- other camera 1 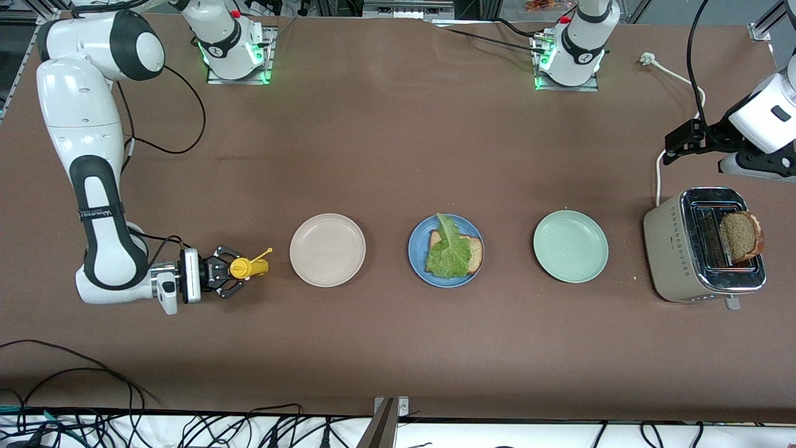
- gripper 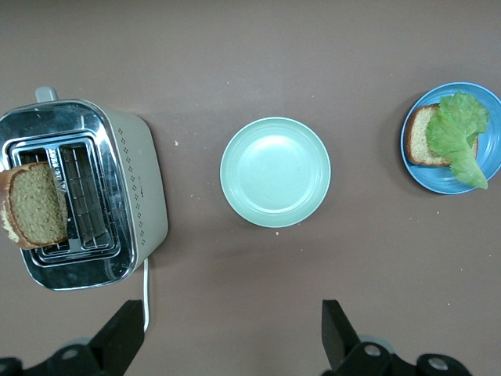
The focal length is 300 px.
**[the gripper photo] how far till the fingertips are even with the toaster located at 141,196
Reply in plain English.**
The forward offset of the toaster located at 141,196 from the gripper's fingertips along the gripper's pointing direction is 28.2 cm.

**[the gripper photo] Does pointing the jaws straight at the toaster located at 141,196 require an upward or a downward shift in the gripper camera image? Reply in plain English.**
Per the wrist feed, pointing the jaws at the toaster located at 141,196 needs a move up.

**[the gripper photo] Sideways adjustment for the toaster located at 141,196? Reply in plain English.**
The lateral shift required before the jaws line up with the toaster located at 141,196 is 15.4 cm left.

